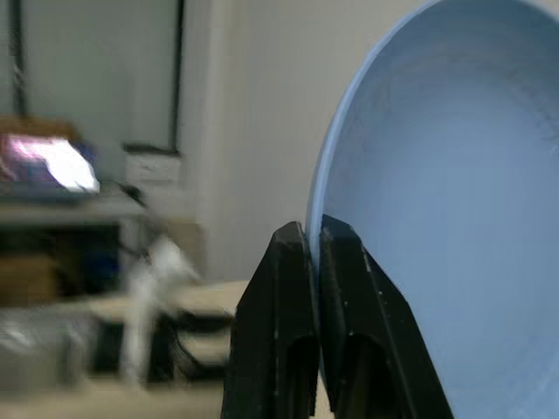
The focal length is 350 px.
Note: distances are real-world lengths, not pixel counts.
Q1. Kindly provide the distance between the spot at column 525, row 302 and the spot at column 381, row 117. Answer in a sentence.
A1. My estimate is 104 millimeters.

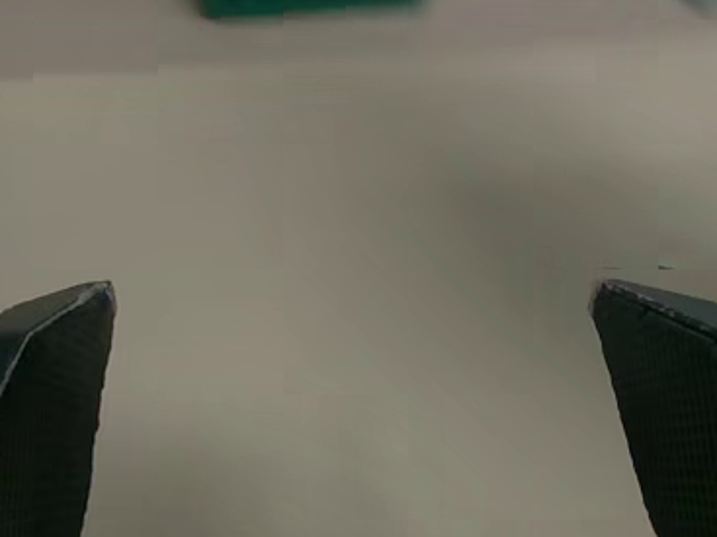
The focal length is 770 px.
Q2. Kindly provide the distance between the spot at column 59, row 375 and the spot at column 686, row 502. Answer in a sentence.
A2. My estimate is 67 millimeters.

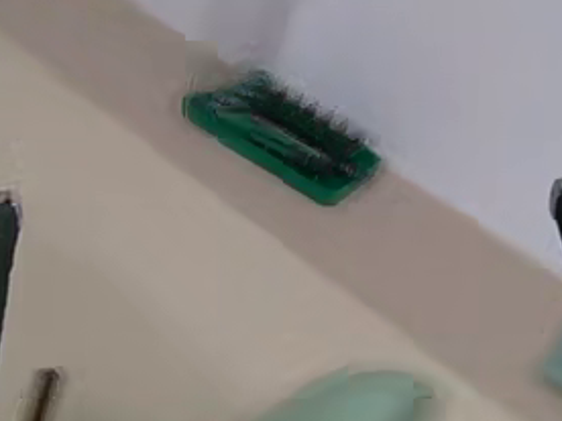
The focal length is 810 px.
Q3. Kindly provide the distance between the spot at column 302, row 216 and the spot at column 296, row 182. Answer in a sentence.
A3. My estimate is 40 millimeters.

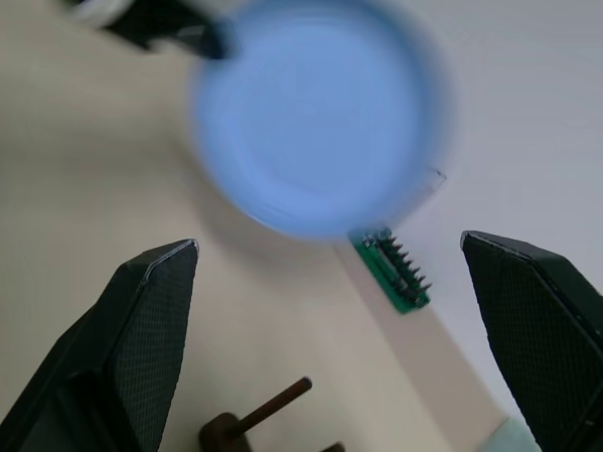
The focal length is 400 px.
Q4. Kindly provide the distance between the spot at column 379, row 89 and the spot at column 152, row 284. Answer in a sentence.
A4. My estimate is 292 millimeters.

